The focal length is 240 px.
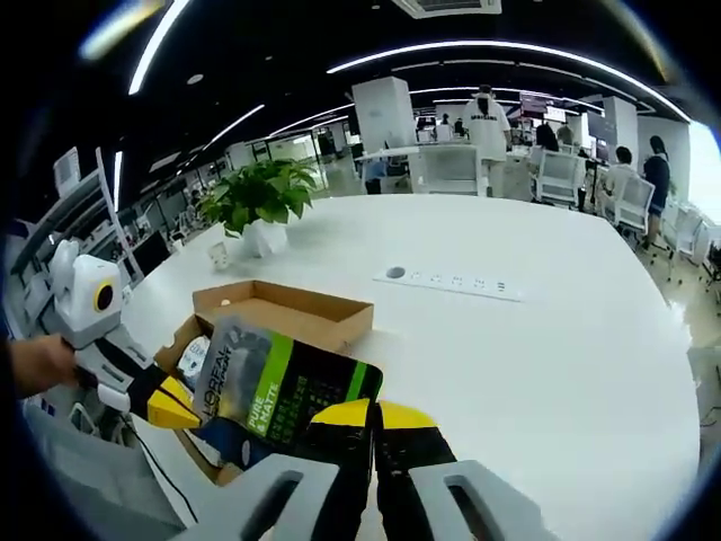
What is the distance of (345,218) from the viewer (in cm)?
84.0

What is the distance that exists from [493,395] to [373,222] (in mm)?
630

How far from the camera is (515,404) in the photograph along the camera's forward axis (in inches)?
8.87

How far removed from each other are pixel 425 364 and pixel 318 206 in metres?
0.971

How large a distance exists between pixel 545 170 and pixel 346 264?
2.404 m

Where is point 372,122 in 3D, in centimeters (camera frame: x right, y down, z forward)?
(1.2, -366.2, 422.4)

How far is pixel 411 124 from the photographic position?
170.86 inches

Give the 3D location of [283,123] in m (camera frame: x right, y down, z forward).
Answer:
(-2.378, -4.516, 4.915)

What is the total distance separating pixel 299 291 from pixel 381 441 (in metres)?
0.371

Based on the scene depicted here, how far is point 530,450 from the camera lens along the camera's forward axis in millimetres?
173

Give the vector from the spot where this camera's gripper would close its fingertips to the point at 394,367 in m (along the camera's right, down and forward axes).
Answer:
(0.020, 0.049, 0.183)

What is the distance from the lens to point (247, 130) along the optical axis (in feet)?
15.124

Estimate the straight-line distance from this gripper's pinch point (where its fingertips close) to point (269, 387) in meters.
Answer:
0.079

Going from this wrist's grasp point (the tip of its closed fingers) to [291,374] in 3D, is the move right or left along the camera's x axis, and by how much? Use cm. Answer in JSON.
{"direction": "left", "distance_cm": 6.3}

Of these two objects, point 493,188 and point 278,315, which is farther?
point 493,188

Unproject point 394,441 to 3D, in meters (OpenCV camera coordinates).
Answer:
(0.008, 0.051, 0.069)

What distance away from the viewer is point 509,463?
0.560 feet

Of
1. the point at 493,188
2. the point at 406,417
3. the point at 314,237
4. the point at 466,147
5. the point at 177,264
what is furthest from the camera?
the point at 493,188

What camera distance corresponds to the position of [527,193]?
214.4cm

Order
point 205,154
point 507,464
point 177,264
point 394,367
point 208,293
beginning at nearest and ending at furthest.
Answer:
point 507,464 < point 394,367 < point 208,293 < point 177,264 < point 205,154

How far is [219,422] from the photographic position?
0.448 feet

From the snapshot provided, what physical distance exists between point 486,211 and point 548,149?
2030mm

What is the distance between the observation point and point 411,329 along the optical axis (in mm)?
361

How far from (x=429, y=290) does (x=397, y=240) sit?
22.9cm

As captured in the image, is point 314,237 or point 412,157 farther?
point 412,157

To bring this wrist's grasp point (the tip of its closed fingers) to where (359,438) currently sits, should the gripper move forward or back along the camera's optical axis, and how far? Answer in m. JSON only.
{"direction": "back", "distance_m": 0.057}
